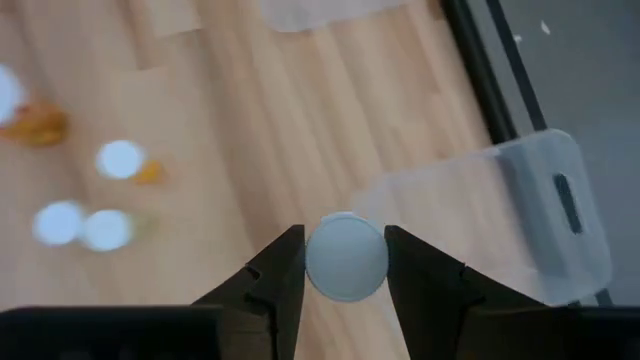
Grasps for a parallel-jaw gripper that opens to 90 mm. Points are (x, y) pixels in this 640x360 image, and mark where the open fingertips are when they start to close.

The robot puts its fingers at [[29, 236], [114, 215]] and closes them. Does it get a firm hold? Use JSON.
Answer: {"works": false, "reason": "finger_hits_object"}

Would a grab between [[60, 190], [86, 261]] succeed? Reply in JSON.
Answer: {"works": true}

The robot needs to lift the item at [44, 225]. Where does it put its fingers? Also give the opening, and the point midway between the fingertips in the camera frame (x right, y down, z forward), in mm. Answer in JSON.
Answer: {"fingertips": [[97, 257], [111, 193]], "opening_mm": 47, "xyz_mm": [-156, 32, 234]}

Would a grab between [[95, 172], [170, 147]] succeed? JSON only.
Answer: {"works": true}

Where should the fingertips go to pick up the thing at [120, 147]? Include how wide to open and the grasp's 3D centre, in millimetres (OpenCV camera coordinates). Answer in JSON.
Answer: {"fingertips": [[121, 193], [150, 139]], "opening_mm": 46, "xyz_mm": [-137, -12, 243]}

